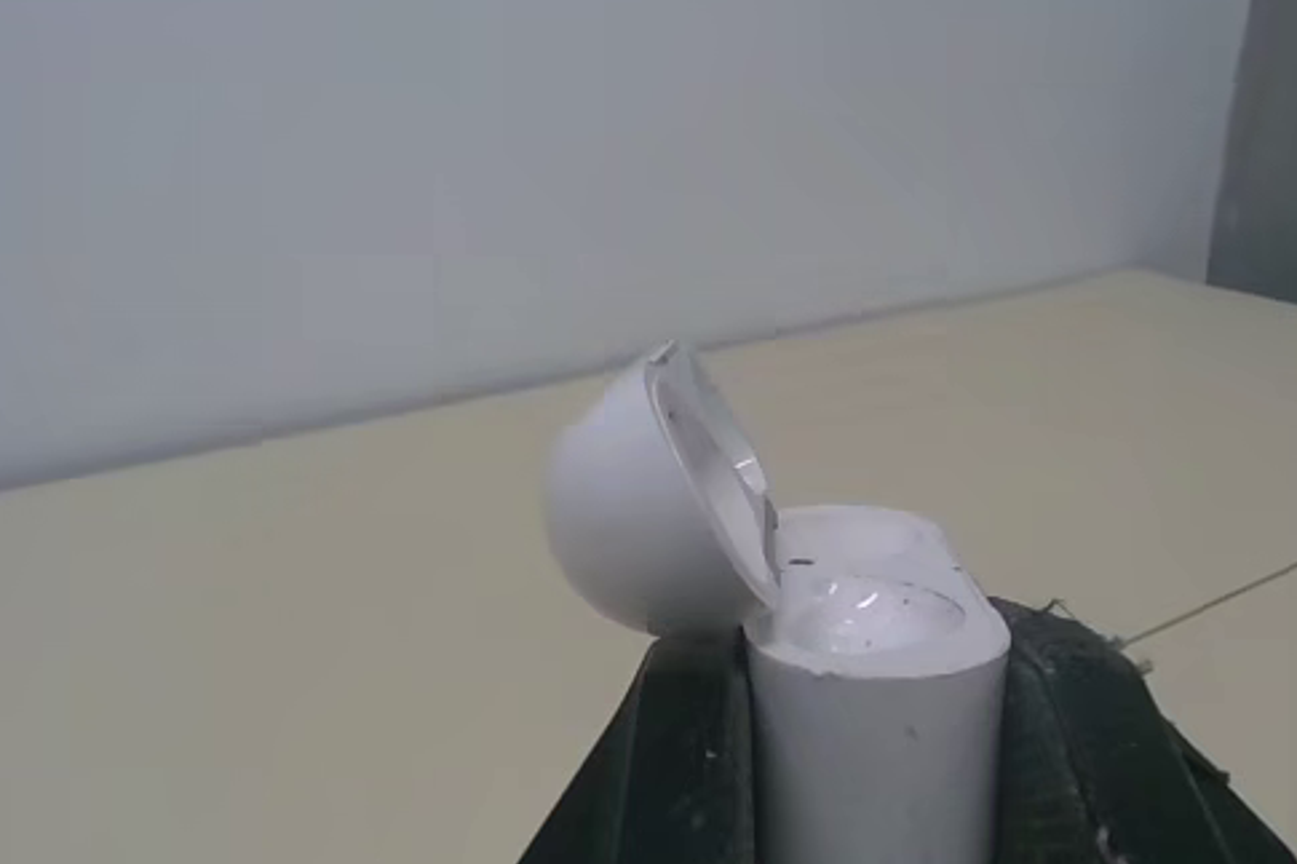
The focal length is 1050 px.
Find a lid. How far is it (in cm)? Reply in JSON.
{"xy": [659, 514], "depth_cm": 7.8}
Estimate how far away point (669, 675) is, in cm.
7.5
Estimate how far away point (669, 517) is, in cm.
7.8
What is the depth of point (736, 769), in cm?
6.9
